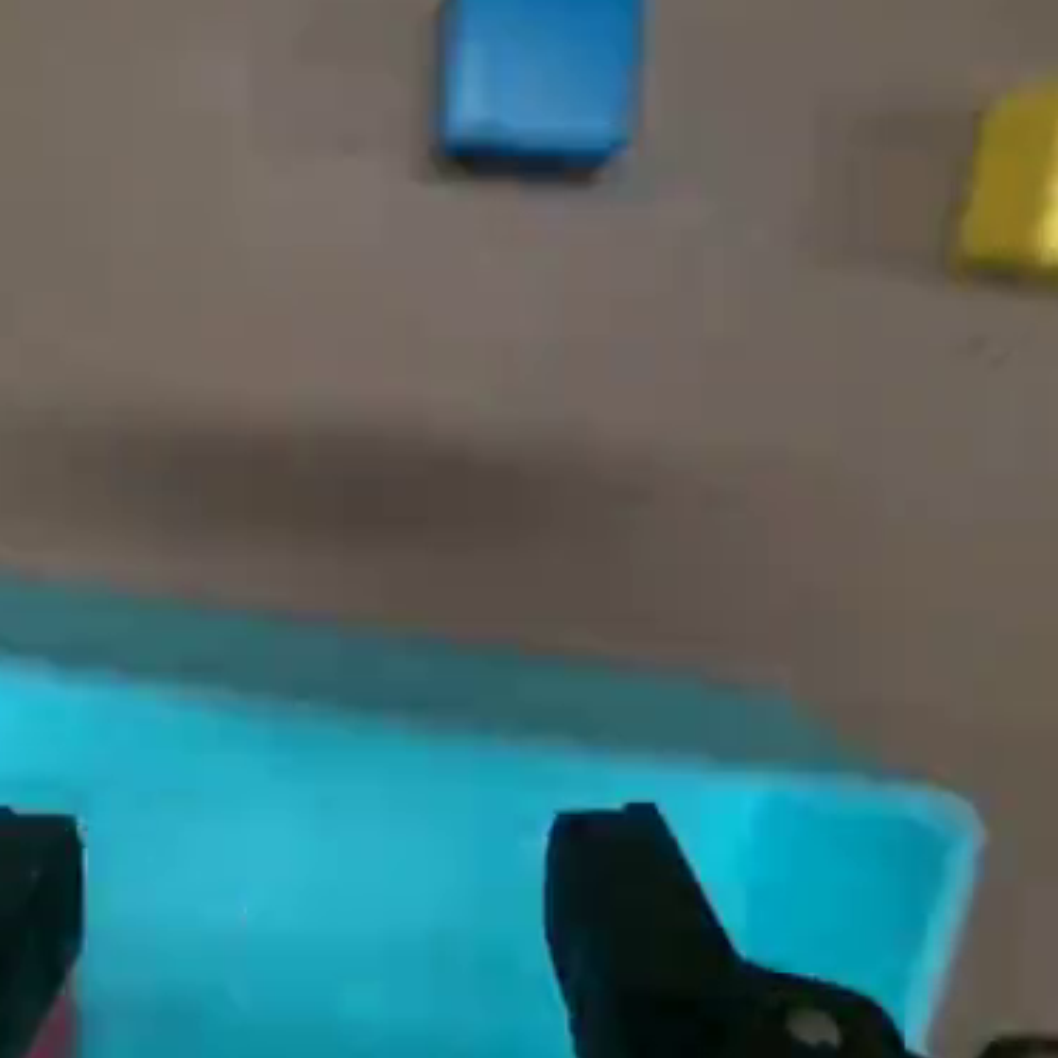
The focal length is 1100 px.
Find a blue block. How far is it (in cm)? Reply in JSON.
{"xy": [543, 18], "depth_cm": 28.0}
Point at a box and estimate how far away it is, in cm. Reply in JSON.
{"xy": [316, 806], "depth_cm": 36.2}
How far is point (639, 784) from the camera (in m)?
0.36
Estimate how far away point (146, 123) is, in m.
0.33
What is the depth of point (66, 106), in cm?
32.7
